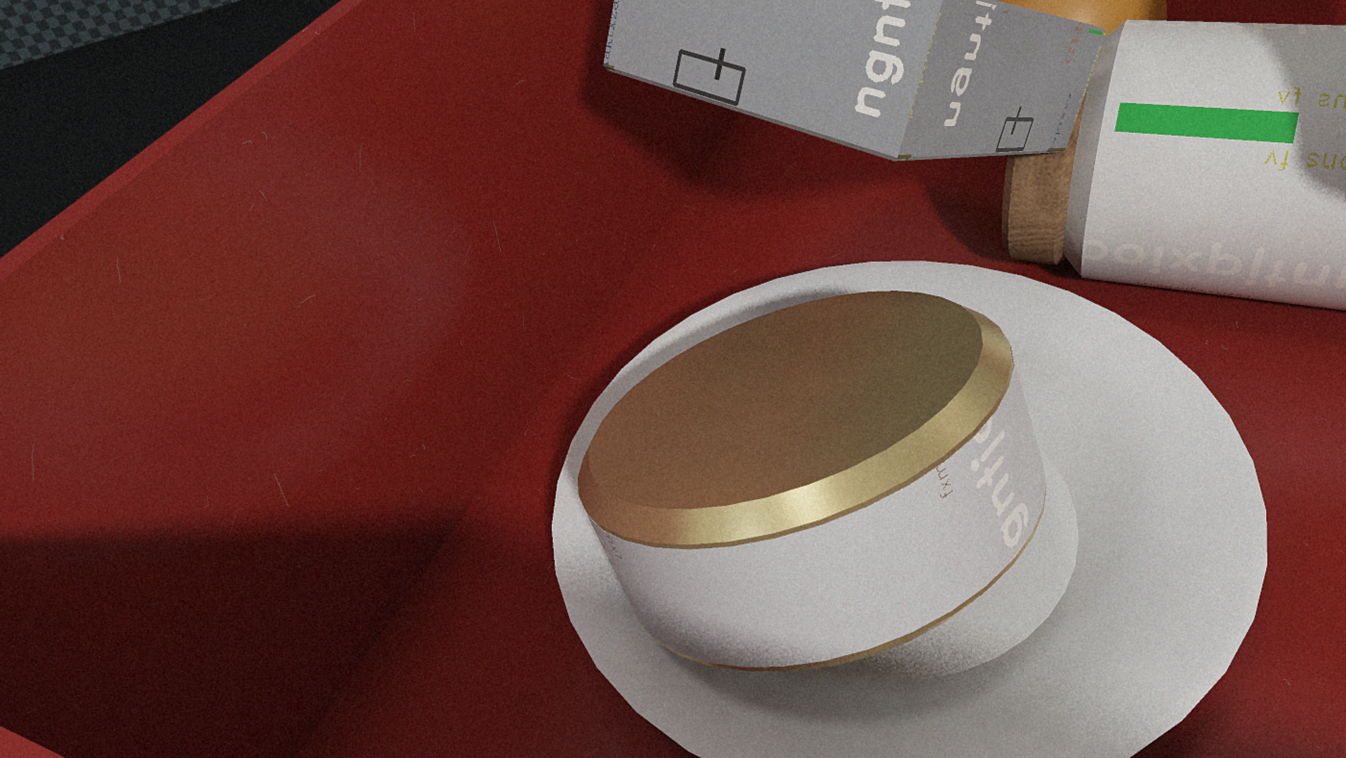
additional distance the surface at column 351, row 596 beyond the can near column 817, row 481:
6 centimeters.
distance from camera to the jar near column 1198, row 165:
22 centimeters.
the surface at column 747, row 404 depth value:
19 centimeters.
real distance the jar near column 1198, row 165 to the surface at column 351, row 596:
21 centimeters.
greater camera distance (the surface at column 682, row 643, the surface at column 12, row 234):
The surface at column 12, row 234.
